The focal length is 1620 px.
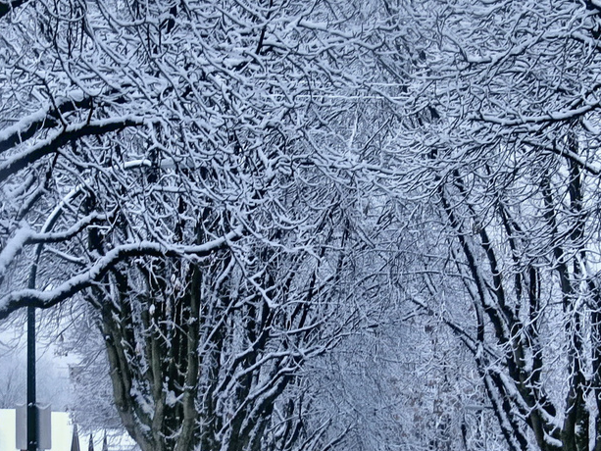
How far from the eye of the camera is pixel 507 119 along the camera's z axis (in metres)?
20.3

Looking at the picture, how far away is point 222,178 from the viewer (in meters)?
20.1

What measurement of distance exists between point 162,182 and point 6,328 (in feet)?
43.3

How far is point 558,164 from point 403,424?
32.6 meters

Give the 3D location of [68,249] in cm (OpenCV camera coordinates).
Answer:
(-410, 43, 2902)

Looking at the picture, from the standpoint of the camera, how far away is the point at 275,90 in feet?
74.7

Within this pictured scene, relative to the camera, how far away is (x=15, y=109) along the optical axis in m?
22.6

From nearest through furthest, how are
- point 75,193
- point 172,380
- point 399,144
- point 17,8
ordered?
point 17,8 → point 75,193 → point 399,144 → point 172,380

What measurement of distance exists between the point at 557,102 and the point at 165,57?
18.8ft

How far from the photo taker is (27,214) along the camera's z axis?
2590 centimetres

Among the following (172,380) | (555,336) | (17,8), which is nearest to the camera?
(17,8)

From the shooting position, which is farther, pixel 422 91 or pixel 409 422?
pixel 409 422

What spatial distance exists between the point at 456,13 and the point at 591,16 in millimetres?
5374

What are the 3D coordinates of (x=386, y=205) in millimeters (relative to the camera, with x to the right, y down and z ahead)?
(1640, -381, 30750)

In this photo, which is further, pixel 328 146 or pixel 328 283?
pixel 328 283

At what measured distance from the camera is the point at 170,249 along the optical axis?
2046cm

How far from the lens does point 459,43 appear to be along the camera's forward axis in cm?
2269

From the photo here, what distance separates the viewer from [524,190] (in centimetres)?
2965

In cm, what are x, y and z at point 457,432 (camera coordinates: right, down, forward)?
(594, 785, 6109)

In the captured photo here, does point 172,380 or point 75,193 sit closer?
point 75,193

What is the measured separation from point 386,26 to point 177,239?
542cm

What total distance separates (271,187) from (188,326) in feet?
20.1

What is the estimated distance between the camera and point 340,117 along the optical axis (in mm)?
30834
